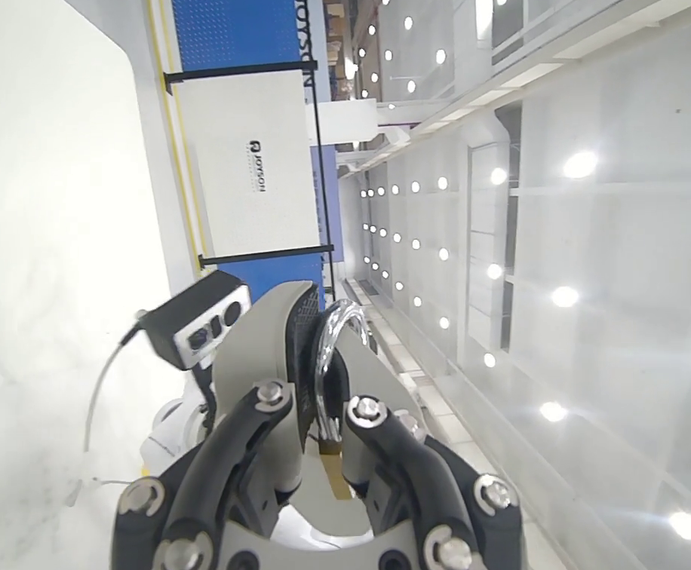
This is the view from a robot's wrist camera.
Q1. Determine whether the point at x=439, y=16 or the point at x=103, y=270 is closer to the camera.
A1. the point at x=103, y=270

Q2. What's the camera's distance to the point at x=656, y=246? [cm] Round it.
A2. That's 297cm.

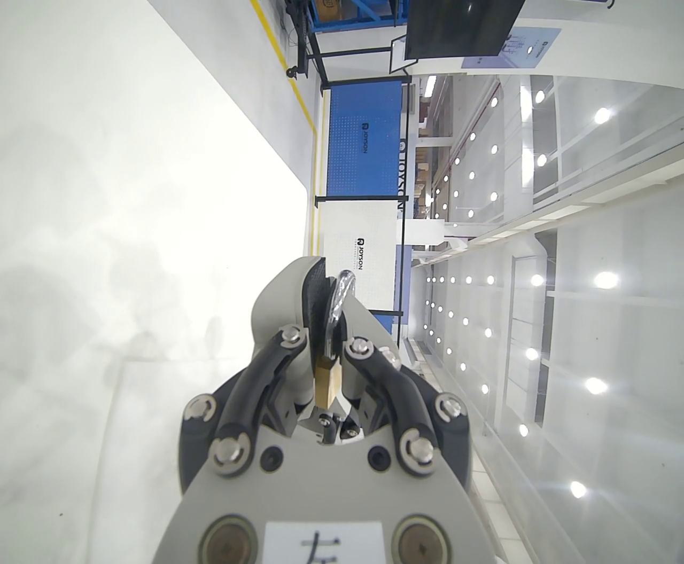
Q3. Determine whether the point at x=522, y=320 or the point at x=489, y=62 is closer to the camera.
A3. the point at x=489, y=62

Q4. What's the camera's distance to the point at x=104, y=69? [cm] Round it.
A4. That's 18cm.

